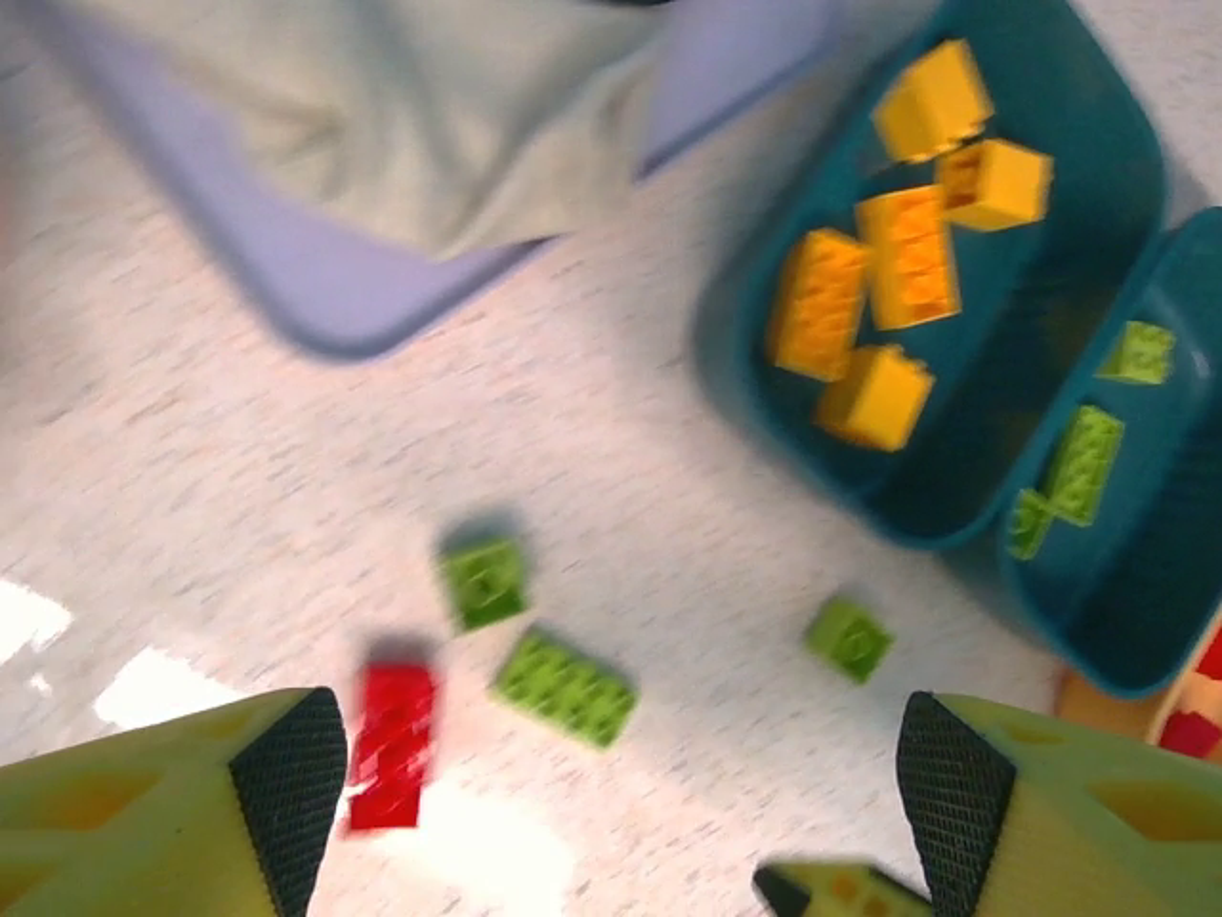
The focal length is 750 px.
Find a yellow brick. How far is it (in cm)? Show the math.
Location: (995, 182)
Endpoints: (940, 185), (1049, 185)
Apparent span = 1049 - 940 = 109 px
Real span ≈ 5.2 cm
Depth = focal length * real span / apparent span = 750 * 5.2 / 109 = 35.8 cm
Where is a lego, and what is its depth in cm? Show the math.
Location: (871, 409)
Endpoints: (852, 443), (899, 349)
Apparent span = sqrt((899 - 852)^2 + (443 - 349)^2) = 105 px
Real span ≈ 4.9 cm
Depth = focal length * real span / apparent span = 750 * 4.9 / 105 = 35.0 cm
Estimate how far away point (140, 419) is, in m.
0.276
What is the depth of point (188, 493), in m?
0.283
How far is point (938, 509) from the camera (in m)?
0.348
